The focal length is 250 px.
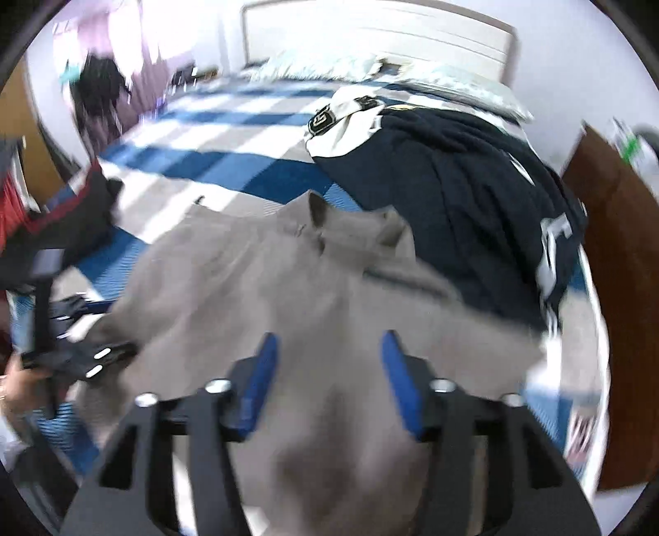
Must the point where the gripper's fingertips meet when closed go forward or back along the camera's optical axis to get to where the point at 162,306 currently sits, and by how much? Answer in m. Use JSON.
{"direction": "forward", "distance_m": 0.122}

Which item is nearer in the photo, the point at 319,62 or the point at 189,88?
the point at 319,62

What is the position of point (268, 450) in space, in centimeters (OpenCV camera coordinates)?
(-5.4, 15.5, 18.0)

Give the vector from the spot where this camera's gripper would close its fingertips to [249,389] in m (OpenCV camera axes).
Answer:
(-0.028, 0.002, -0.053)

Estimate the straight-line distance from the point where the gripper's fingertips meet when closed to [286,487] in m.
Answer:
0.158

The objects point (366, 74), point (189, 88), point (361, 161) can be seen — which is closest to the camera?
point (361, 161)

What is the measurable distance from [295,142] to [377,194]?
31.3 cm

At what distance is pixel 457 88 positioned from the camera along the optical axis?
2.757 ft

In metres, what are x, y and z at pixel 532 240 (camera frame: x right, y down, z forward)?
(0.281, -0.048, 0.266)

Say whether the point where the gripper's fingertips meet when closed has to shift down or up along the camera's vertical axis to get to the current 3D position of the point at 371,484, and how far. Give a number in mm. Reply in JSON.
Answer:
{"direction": "down", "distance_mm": 144}

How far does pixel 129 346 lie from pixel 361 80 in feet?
4.574

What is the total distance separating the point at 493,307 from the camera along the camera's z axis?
11.20 inches

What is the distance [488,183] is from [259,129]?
2.073ft

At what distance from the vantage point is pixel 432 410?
0.218 feet

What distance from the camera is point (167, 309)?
0.250m

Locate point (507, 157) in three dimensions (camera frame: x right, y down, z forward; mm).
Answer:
(286, -191, 300)

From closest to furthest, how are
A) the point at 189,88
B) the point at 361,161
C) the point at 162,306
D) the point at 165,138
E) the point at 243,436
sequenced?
the point at 243,436
the point at 162,306
the point at 361,161
the point at 165,138
the point at 189,88

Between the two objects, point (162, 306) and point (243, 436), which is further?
point (162, 306)

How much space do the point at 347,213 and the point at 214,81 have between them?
1.941 m

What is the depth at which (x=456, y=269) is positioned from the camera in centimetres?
30.9

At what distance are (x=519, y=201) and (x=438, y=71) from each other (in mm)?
1129

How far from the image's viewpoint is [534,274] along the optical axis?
273 millimetres

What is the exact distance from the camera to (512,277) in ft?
0.953

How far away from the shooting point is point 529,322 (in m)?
0.270

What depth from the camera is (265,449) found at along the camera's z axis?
0.592 ft

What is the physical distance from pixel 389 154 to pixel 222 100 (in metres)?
0.977

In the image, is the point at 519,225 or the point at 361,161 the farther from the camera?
the point at 361,161
